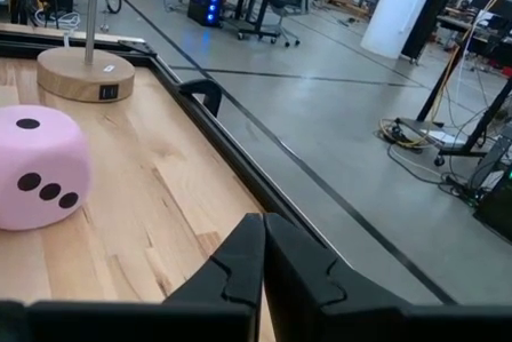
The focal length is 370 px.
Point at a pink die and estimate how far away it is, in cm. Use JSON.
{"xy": [24, 141], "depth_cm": 27.6}
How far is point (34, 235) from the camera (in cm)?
30.8
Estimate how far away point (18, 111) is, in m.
0.31
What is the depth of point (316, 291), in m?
0.06
